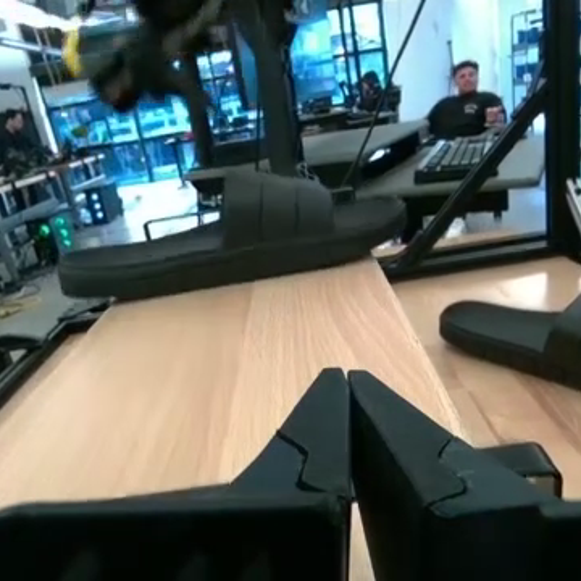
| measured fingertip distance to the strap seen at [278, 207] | 28.5 cm. |
